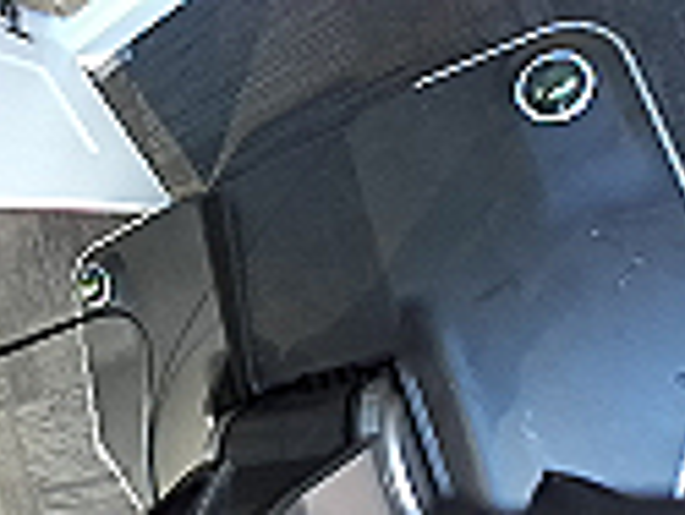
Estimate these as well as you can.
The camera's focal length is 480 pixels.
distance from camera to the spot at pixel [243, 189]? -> 56.8 centimetres.
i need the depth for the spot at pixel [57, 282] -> 98.2 centimetres.
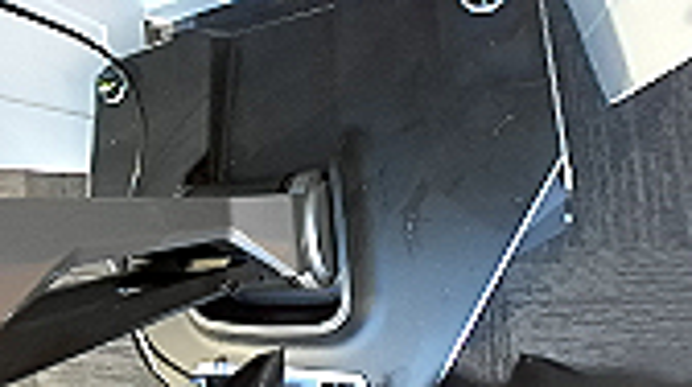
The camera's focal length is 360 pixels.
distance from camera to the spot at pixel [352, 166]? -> 42.3 centimetres.
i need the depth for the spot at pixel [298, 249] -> 33.3 centimetres.
